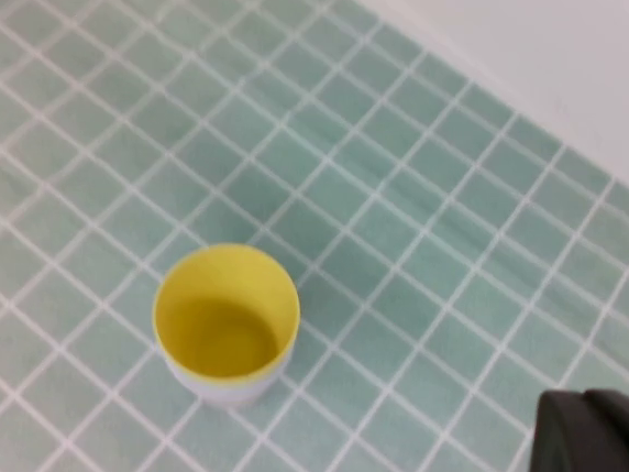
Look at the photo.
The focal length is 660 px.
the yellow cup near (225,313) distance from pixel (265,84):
0.209 metres
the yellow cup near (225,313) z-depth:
0.453 metres
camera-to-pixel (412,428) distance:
0.452 metres
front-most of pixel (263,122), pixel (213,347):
Pixel (213,347)
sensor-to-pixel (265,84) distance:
0.557 metres
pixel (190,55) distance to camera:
0.562 metres
